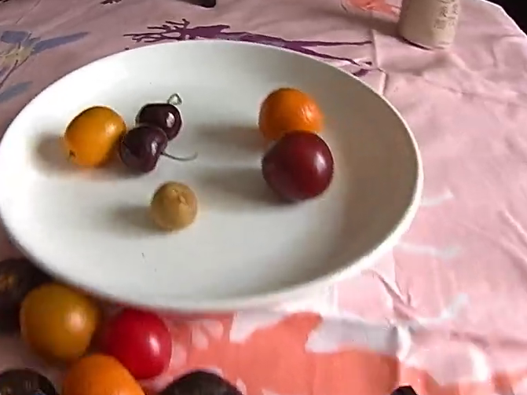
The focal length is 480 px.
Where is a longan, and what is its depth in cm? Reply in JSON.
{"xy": [172, 206], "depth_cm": 24.4}
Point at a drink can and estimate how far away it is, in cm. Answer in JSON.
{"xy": [433, 3], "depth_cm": 40.6}
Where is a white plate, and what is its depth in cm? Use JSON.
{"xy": [88, 241], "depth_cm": 25.6}
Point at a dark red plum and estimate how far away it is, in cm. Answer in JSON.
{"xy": [298, 166], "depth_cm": 25.4}
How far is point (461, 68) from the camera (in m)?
0.394
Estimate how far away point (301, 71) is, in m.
0.342
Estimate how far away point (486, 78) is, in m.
0.396
